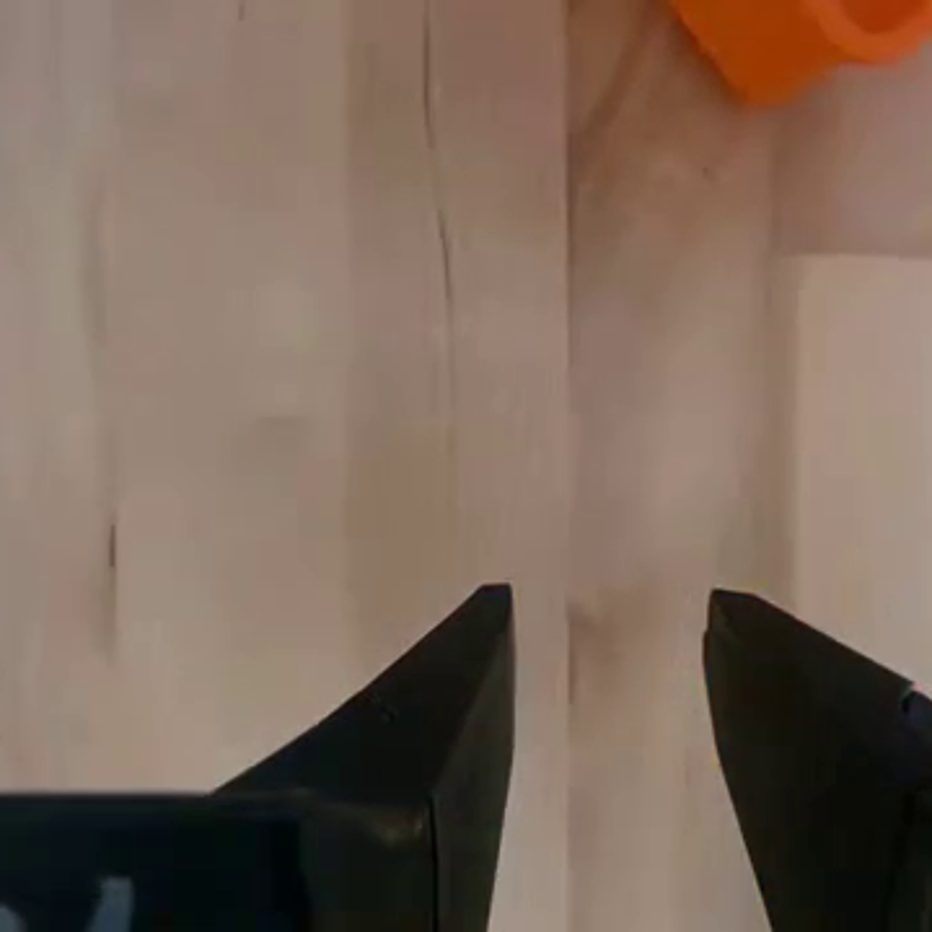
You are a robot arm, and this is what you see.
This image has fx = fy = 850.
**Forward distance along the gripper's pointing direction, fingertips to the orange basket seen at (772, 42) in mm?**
69

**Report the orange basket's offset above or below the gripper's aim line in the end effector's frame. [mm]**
up 75

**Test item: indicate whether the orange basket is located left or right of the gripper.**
right

